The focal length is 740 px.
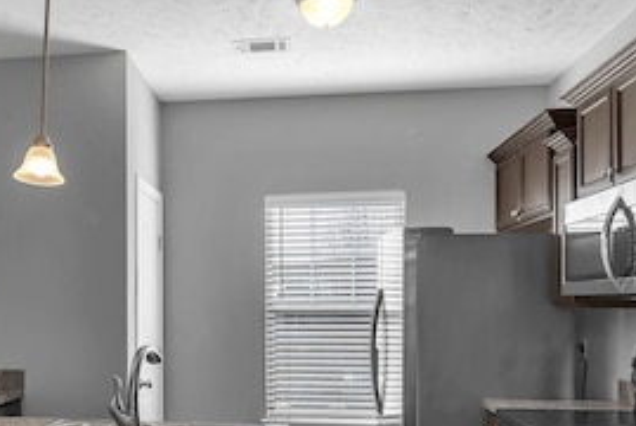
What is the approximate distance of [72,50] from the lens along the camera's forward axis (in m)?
3.96

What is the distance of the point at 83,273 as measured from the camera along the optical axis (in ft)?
12.6

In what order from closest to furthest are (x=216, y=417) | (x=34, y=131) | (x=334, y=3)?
(x=334, y=3)
(x=34, y=131)
(x=216, y=417)

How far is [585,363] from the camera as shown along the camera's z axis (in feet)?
12.6

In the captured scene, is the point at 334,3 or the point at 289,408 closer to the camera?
the point at 334,3

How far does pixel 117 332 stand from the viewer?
3798mm

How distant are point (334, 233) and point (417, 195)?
56 centimetres

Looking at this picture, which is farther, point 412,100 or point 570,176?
point 412,100

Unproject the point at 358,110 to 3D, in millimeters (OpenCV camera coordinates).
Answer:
(226, -637, 4989)

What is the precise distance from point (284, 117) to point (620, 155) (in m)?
2.36

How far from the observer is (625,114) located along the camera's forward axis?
3.08 metres

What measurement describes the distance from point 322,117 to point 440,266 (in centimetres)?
156

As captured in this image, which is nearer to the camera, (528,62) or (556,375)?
(556,375)

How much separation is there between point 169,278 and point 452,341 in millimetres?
1957

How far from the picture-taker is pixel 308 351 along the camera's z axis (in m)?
4.79

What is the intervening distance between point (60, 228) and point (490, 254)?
7.33 feet

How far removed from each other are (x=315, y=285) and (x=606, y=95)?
7.12ft

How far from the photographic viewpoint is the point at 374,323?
419 centimetres

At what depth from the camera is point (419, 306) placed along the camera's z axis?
12.4ft

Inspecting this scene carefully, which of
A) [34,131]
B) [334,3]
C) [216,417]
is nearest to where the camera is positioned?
[334,3]

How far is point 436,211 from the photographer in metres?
4.91

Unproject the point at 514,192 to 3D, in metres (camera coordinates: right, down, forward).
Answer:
(1.08, -0.09, 4.51)

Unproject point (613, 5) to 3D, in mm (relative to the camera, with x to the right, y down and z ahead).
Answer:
(1317, -920, 3836)
